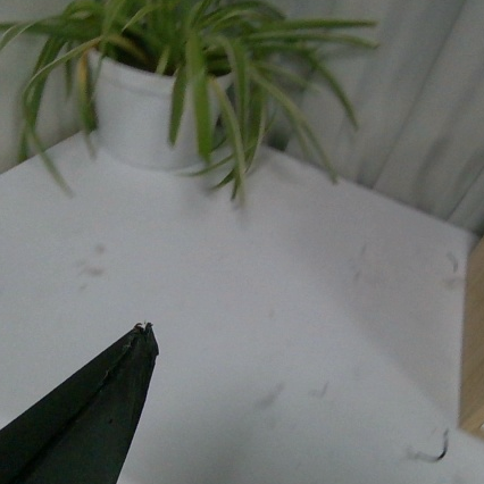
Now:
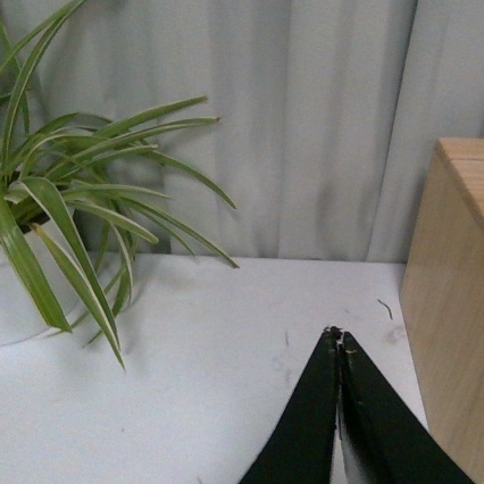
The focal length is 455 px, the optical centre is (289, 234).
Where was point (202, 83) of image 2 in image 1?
[377, 10]
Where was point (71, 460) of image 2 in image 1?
[179, 262]
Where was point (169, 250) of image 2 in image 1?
[284, 148]
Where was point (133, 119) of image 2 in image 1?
[306, 22]
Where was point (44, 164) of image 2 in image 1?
[228, 33]
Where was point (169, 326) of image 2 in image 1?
[271, 204]
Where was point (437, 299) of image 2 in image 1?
out of view
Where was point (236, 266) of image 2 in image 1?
[336, 182]
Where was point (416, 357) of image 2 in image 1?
[468, 303]
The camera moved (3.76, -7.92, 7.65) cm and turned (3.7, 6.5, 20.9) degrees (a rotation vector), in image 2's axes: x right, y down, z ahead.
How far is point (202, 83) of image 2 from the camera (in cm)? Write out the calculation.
Match in image 1: (377, 10)
Lens distortion: small
Without the rotation = (377, 10) rotated by (-3.7, -6.5, -20.9) degrees = (247, 39)
Parallax in x = 247 - 202 = 45 px
Pixels from centre = 247 - 289 = -42 px
Depth = (focal length · move right - pixels from centre · move ahead) / parallax = (455 · 3.76 - (-42) · 7.65) / 45 = (1710.8 - (-321.3)) / 45 = 2032.1 / 45 = 45.2 cm
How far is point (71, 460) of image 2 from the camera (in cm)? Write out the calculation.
Match in image 1: (179, 262)
Lens distortion: small
Without the rotation = (179, 262) rotated by (-3.7, -6.5, -20.9) degrees = (146, 341)
Parallax in y = 341 - 460 = -119 px
Pixels from centre = 341 - 234 = 107 px
Depth = (focal length · move down - pixels from centre · move ahead) / parallax = (455 · (-7.92) - 107 · 7.65) / (-119) = (-3603.6 - 818.55) / (-119) = -4422.15 / (-119) = 37.2 cm
